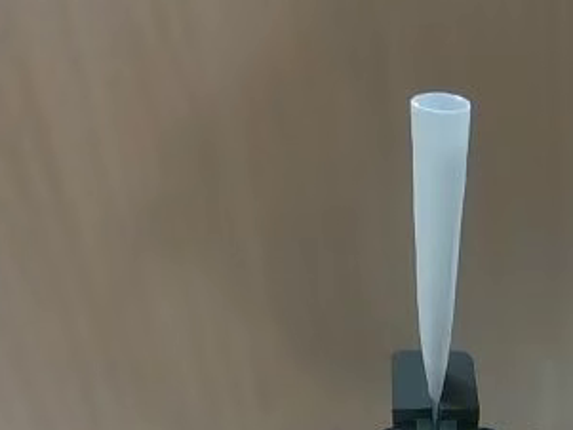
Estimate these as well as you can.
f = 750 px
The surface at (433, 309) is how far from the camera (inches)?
5.9in

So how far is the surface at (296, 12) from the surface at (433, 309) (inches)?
9.4in

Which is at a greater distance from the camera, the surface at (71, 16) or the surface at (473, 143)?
The surface at (473, 143)

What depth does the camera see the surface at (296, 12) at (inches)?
14.1in

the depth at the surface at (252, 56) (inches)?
14.0in

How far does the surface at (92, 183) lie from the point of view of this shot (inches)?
13.6in

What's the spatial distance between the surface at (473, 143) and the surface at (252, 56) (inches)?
5.5in

